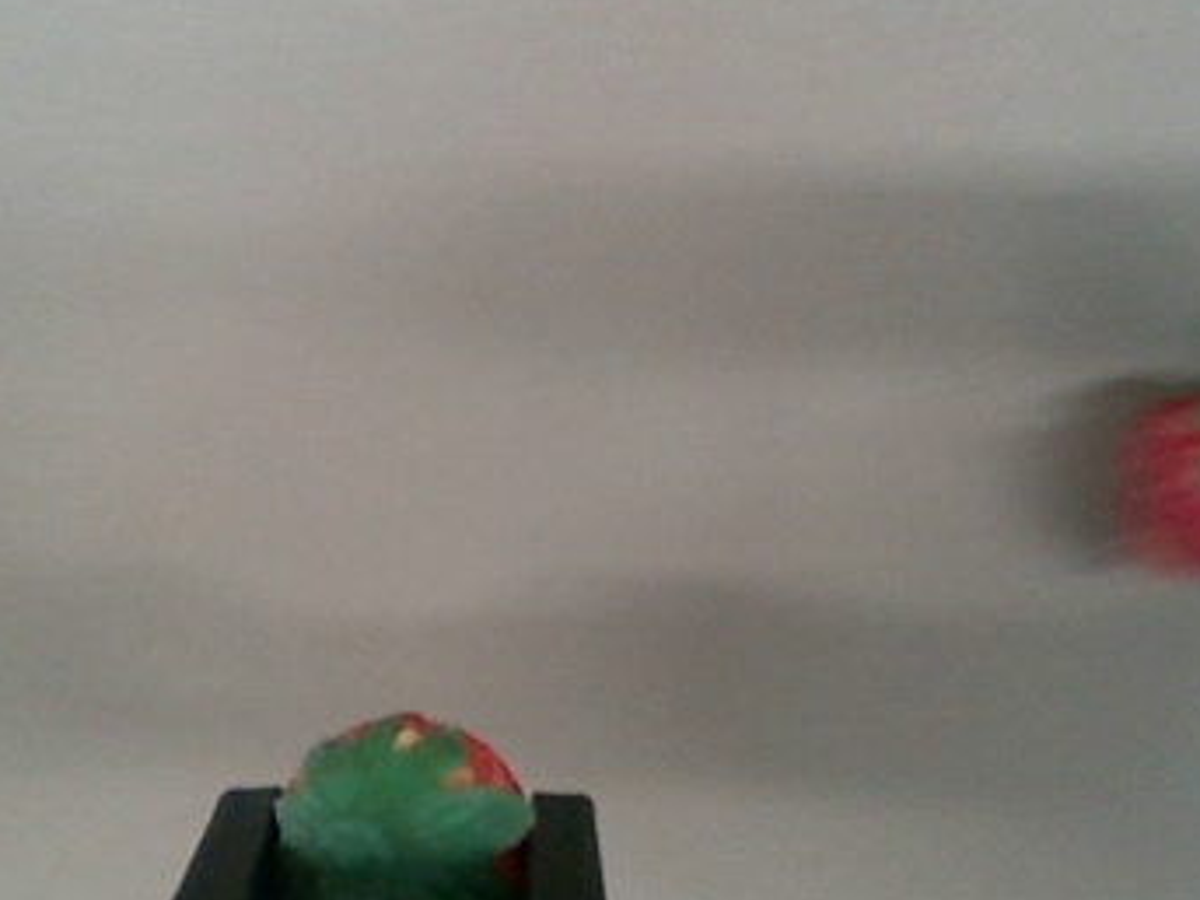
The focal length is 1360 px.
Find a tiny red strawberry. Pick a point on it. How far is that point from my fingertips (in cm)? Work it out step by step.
Where the fingertips would meet: pixel (413, 873), depth: about 16.4 cm
Tiny red strawberry: pixel (400, 859), depth: about 13.7 cm
Forward = object depth - fingertip depth = 13.7 - 16.4 = -2.7 cm
Right of the fingertips: about 0.0 cm
Down from the fingertips: about -1.1 cm
Distance = sqrt(forward^2 + right^2 + down^2) = sqrt((-2.7)^2 + 0.0^2 + (-1.1)^2) = 2.9 cm
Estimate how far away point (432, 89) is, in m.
0.220
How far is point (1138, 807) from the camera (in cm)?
24.4
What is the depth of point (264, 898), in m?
0.147
